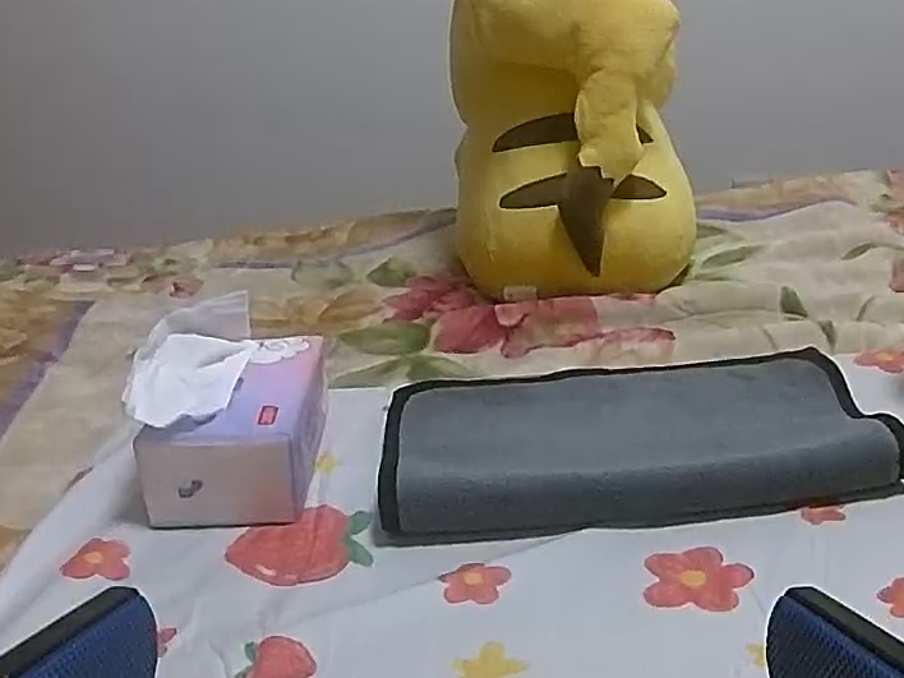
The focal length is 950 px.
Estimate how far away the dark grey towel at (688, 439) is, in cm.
54.3
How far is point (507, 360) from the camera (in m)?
0.765
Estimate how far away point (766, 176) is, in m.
1.914
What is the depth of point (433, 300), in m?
0.933
